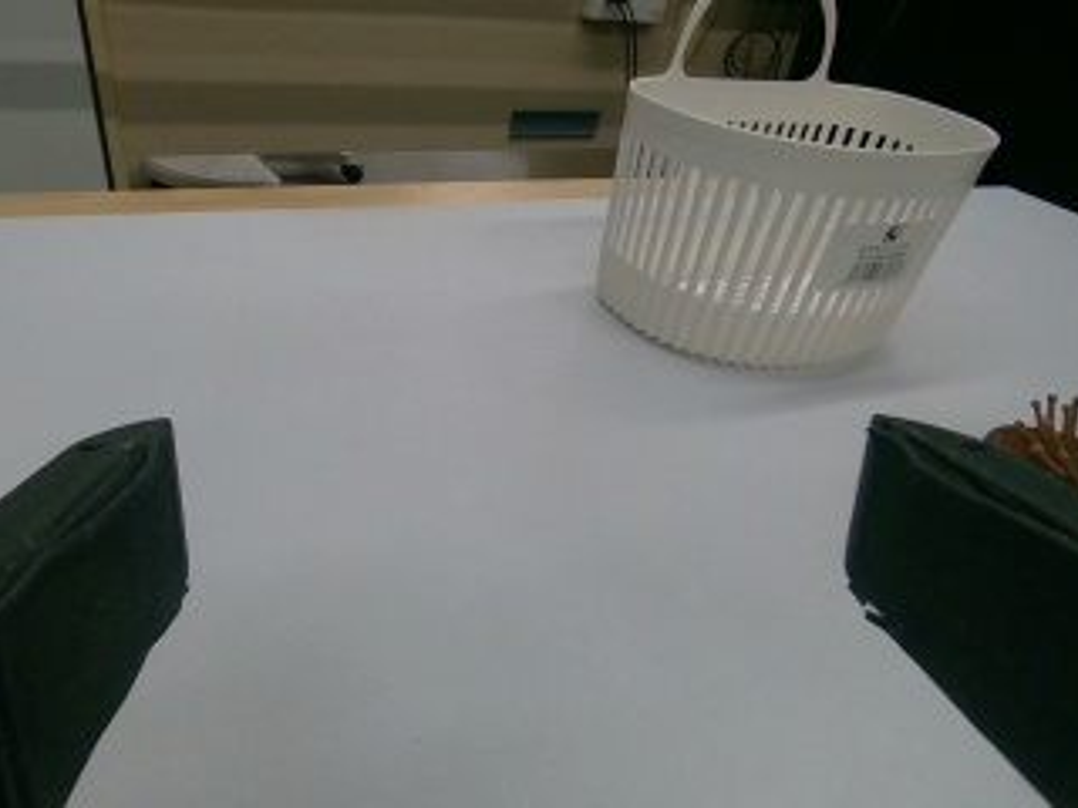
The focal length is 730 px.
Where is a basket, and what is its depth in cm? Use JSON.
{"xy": [793, 183], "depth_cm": 27.5}
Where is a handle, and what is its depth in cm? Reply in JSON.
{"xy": [678, 55], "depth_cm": 33.5}
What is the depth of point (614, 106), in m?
1.618
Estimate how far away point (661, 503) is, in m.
0.252
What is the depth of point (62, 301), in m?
0.326
